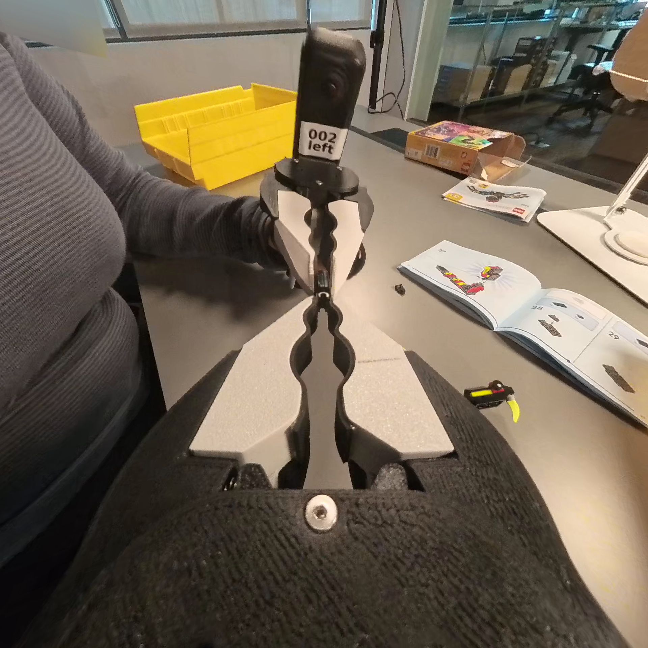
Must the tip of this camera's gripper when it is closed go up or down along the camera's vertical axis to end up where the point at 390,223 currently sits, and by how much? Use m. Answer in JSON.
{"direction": "up", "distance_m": 0.143}

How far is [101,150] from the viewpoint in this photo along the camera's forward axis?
0.290 m

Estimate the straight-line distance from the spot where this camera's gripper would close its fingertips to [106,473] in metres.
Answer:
0.278

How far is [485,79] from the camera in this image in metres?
2.981

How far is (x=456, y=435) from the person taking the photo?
0.068 m

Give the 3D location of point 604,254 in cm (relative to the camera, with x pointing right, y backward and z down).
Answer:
(36.9, -35.8, -9.1)

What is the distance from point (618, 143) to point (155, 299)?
3.132m

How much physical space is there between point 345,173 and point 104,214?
20.8 centimetres

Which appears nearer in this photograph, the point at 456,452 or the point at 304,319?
the point at 456,452

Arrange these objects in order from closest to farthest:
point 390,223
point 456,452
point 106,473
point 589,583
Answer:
point 456,452
point 589,583
point 106,473
point 390,223

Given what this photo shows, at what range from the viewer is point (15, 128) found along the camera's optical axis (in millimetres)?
179

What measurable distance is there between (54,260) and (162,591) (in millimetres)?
229

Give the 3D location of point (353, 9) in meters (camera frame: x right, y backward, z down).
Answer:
(0.283, -2.576, -2.976)

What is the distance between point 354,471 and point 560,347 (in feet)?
0.727

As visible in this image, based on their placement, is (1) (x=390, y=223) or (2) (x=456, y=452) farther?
(1) (x=390, y=223)

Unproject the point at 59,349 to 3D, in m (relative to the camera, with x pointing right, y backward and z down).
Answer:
(-0.211, -0.217, 0.020)

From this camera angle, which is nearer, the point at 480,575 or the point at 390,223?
the point at 480,575

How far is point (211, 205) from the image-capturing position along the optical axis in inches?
12.41

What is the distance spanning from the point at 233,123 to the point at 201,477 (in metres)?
0.565

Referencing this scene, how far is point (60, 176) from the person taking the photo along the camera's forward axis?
197 millimetres

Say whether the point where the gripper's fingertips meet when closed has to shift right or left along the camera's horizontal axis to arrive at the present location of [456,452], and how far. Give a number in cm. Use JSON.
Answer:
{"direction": "right", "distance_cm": 3.2}

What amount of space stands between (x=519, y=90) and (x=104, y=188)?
15.908ft

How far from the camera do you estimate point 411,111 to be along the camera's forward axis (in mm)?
3167

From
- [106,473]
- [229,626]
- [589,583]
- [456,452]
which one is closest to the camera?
[229,626]

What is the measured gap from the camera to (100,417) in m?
0.248

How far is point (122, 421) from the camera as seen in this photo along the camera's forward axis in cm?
26.8

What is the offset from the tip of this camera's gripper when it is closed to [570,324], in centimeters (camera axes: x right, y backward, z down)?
(24.4, -11.5, 1.4)
